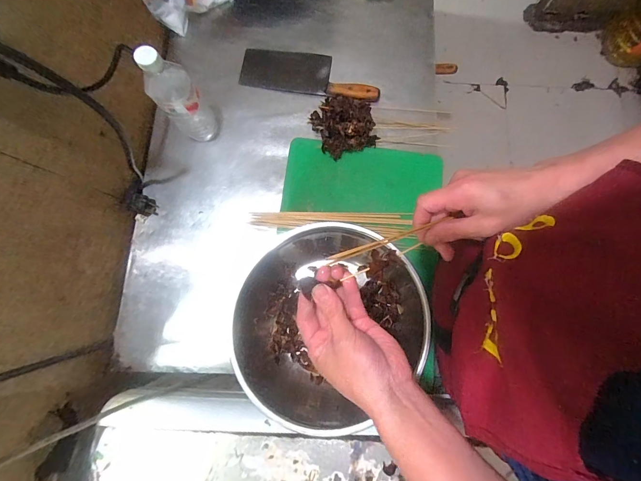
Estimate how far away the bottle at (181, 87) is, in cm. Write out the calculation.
Opposite edges: (135, 49), (215, 138)
True span ≈ 21.6 cm
Span in the image = √((215 - 135)² + (138 - 49)²) = 120 px
Focal length ≈ 330 px
Distance from the camera = focal length × true span / span in the image = 330 × 21.6 / 120 = 59.4 cm
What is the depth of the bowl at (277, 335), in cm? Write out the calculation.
Opposite edges: (330, 222), (330, 438)
True span ≈ 36.9 cm
Span in the image = 438 - 222 = 216 px
Distance from the camera = focal length × true span / span in the image = 330 × 36.9 / 216 = 56.4 cm
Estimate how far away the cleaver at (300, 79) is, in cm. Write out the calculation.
Opposite edges: (239, 74), (379, 89)
True span ≈ 31.8 cm
Span in the image = √((379 - 239)² + (89 - 74)²) = 141 px
Distance from the camera = focal length × true span / span in the image = 330 × 31.8 / 141 = 74.4 cm
